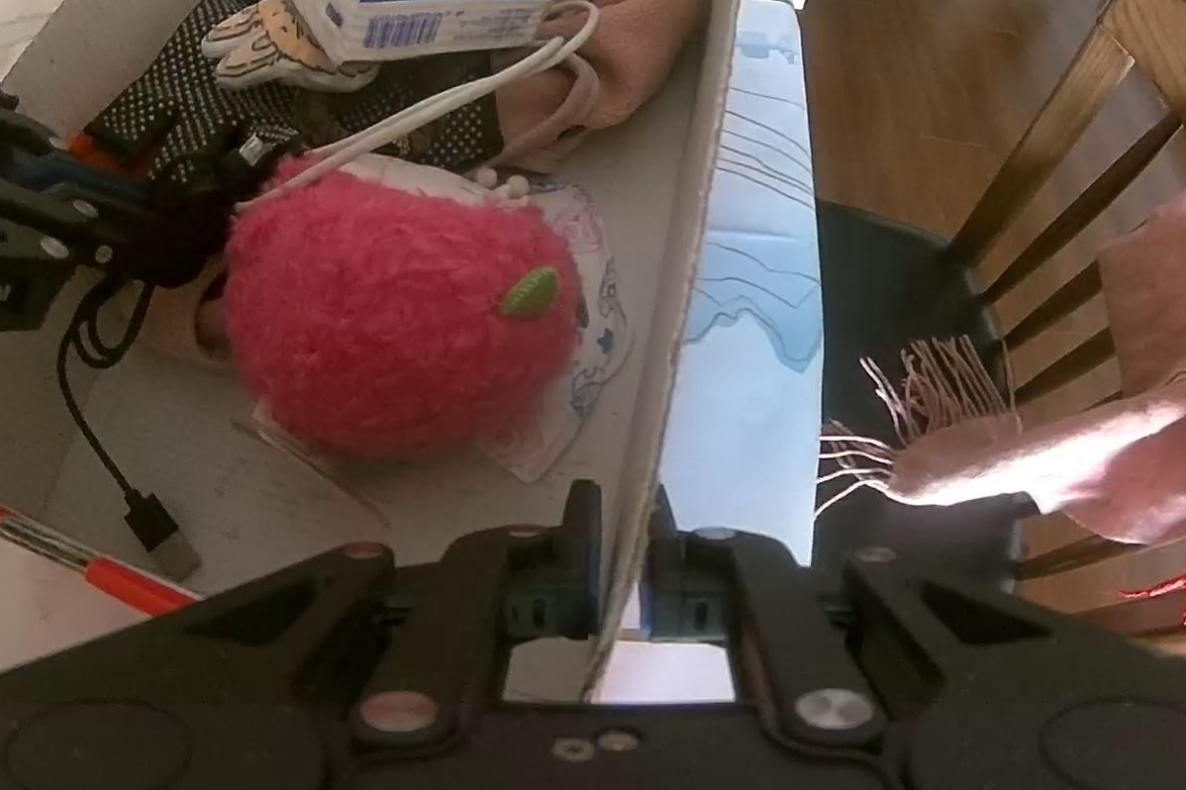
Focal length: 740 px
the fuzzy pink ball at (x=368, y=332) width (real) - 64 millimetres
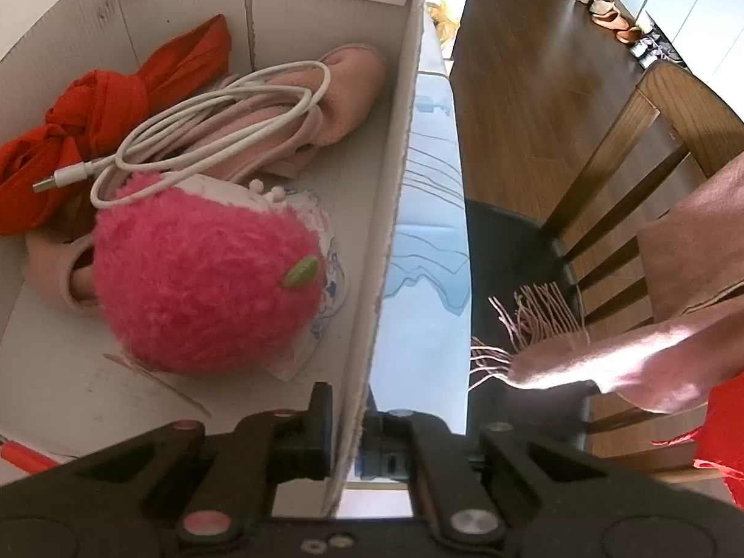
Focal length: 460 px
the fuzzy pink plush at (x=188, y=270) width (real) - 63 millimetres
